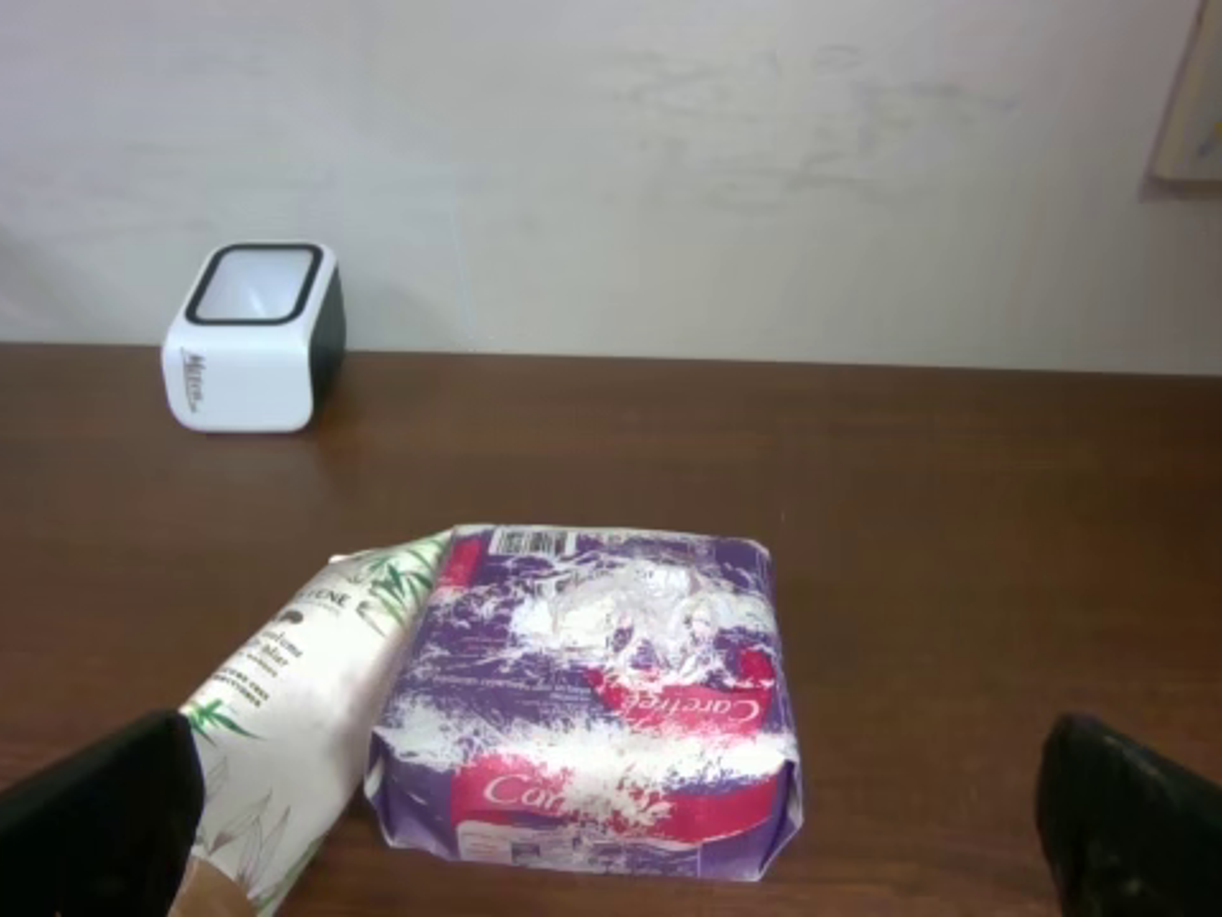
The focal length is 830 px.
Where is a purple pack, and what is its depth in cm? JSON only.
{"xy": [581, 742], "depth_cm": 24.1}
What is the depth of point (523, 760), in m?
0.24
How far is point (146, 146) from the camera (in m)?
0.57
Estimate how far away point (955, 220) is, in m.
0.57
